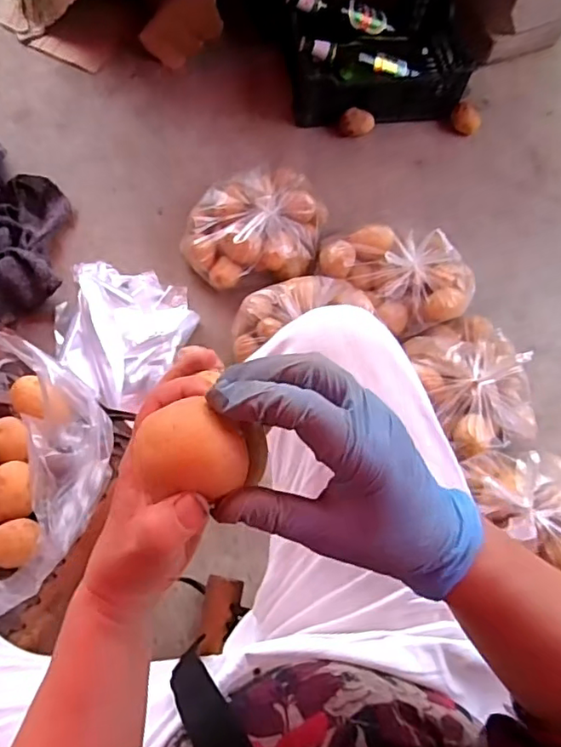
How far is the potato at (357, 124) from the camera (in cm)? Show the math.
Opposite edges: (338, 122), (375, 122)
Physical span ≈ 7.0 cm
Span in pixels = 375 - 338 = 37 px
Focal length ≈ 570 px
Distance from the camera = focal length × physical span / span in pixels = 570 × 7.0 / 37 = 107.8 cm
